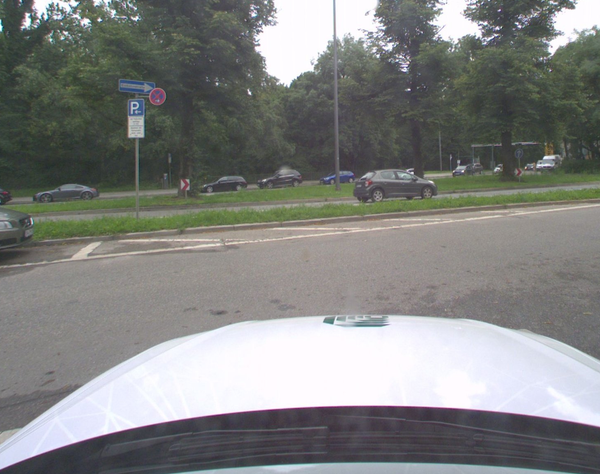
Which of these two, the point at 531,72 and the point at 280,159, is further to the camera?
the point at 280,159

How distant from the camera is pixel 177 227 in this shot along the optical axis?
10080 millimetres

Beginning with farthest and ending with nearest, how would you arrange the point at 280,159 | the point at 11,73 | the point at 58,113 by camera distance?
the point at 280,159
the point at 11,73
the point at 58,113

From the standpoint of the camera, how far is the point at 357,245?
7.75m

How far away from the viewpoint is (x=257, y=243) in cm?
827

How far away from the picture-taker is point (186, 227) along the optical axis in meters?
10.0

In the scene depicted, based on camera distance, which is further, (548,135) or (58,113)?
(58,113)

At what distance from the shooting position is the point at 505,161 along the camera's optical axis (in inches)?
1066

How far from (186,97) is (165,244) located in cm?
1220

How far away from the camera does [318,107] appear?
47.0 metres

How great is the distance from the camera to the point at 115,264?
23.1 ft

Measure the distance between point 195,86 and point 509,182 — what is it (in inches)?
807

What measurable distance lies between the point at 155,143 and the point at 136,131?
12.4 ft

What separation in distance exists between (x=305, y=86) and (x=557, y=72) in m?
32.4

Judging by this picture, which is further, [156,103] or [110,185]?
[110,185]

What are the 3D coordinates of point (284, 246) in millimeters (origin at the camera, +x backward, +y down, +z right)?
(-7850, 154, -256)

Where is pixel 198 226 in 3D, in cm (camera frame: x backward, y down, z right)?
(-1018, -29, -239)

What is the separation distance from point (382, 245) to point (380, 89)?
85.1ft

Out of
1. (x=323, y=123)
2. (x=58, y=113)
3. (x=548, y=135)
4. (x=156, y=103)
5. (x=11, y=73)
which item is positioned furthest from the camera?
(x=323, y=123)

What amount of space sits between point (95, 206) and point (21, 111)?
31572 mm

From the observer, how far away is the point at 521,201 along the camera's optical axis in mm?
12630

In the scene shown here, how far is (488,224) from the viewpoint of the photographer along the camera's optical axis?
9512mm

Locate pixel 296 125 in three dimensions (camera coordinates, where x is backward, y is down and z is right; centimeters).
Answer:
(-5140, -1443, -35)
